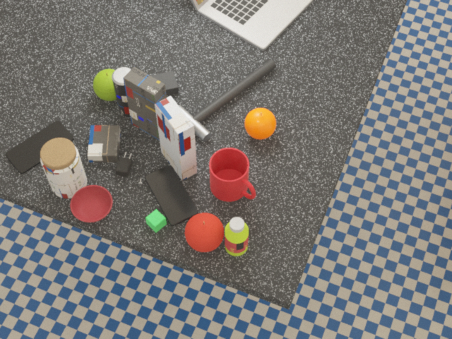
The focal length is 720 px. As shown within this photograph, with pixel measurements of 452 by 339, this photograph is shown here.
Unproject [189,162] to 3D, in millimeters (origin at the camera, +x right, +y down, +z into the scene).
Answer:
(-81, -17, 1603)

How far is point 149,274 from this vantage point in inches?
90.51

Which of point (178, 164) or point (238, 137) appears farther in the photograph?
point (238, 137)

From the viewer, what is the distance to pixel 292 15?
6.230 feet

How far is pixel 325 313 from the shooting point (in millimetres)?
2232

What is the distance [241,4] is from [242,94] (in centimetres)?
29.1

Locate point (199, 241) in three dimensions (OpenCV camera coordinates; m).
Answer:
(-0.055, 0.151, 1.501)

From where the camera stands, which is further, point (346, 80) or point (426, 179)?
point (426, 179)

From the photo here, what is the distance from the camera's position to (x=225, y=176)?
1.65m

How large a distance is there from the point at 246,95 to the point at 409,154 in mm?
976

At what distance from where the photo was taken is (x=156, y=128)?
1.67m

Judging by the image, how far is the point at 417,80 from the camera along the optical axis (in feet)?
8.89

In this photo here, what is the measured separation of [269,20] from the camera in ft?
6.20

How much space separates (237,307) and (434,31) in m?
1.39

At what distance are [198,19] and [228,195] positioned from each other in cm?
55.8

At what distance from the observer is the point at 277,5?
1.92 metres

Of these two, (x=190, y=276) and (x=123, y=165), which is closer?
(x=123, y=165)
